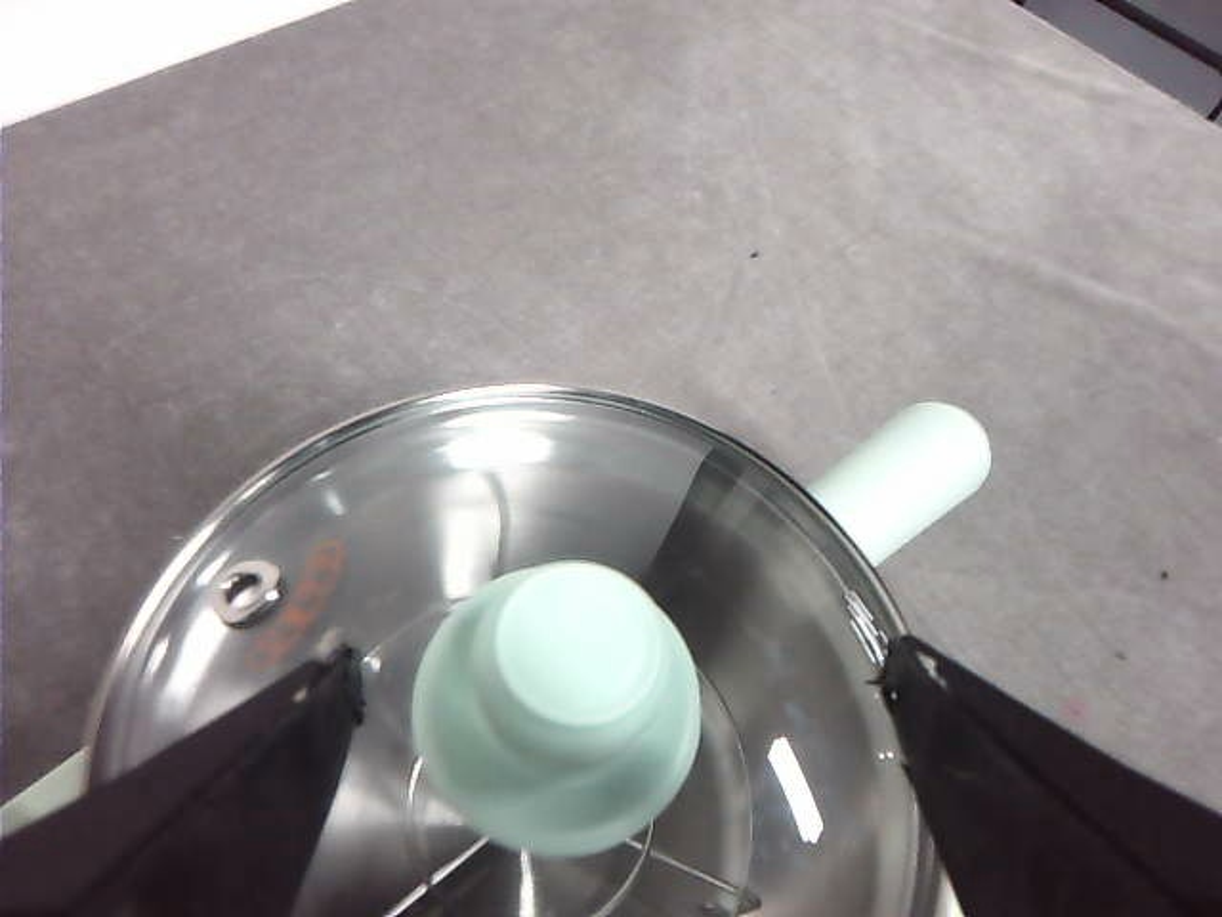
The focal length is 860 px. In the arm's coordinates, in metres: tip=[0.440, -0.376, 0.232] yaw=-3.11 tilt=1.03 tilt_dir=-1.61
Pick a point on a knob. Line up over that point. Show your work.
Knob: pixel (556, 709)
Where the gripper would land: (625, 694)
Gap right in the picture ≈ -0.010 m
Gap up in the picture ≈ -0.002 m
Picture right, in the arm's axes = (cos(yaw), sin(yaw)) = (cos(-3.11), sin(-3.11)) = (-1.000, -0.032)
Picture up, in the arm's axes = (-sin(yaw), cos(yaw)) = (0.032, -1.000)
Move = gap right * picture right + gap up * picture up = -0.010 * (-1.000, -0.032) + (-0.002) * (0.032, -1.000) = (0.010, 0.002) m
Target = tip + move = (0.440, -0.376) + (0.010, 0.002) = (0.450, -0.374) m
Distance to move = sqrt(0.010^2 + 0.002^2) = 0.010 m
Lined up already (within 0.02 m)? 0.010 < 0.02, so yes
